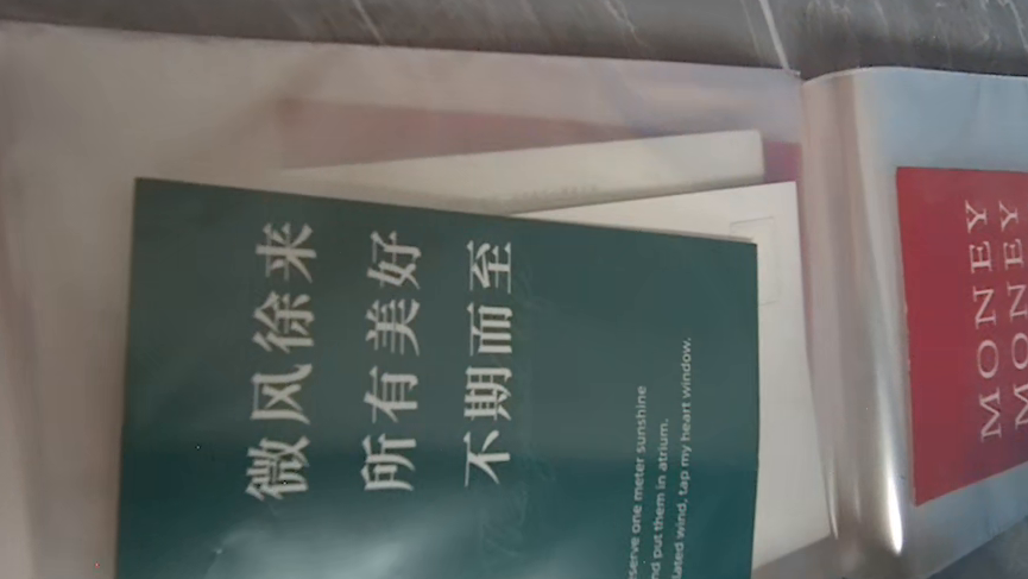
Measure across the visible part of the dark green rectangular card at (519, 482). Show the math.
Real size ≈ 13.9 cm
Opposite edges: (122, 462), (755, 494)
Size in the image = sqrt((755 - 122)^2 + (494 - 462)^2) = 634 px
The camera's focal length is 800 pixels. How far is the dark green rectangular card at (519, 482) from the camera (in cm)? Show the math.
Depth = focal length * real size / size in the image = 800 * 13.9 / 634 = 17.5 cm
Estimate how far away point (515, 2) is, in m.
0.192
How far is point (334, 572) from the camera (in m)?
0.152
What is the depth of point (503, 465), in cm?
16.8
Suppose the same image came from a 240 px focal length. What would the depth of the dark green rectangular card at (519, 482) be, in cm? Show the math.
Depth = focal length * real size / size in the image = 240 * 13.9 / 634 = 5.3 cm
